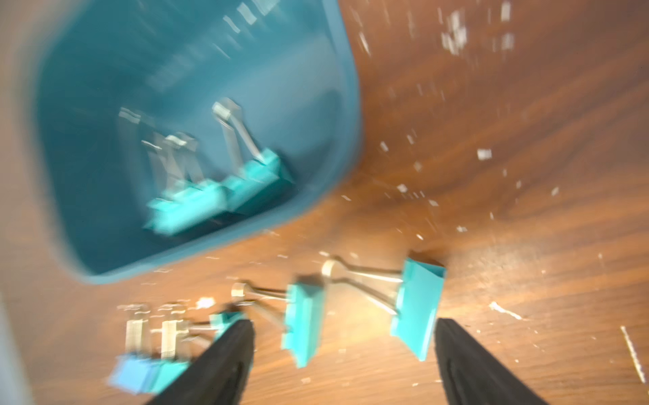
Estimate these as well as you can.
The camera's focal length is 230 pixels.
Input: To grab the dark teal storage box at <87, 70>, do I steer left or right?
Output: Left.
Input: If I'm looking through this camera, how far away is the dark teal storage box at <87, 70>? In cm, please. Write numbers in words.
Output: Nineteen centimetres.
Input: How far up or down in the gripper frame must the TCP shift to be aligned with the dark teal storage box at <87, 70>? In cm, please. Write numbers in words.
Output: Up by ten centimetres.
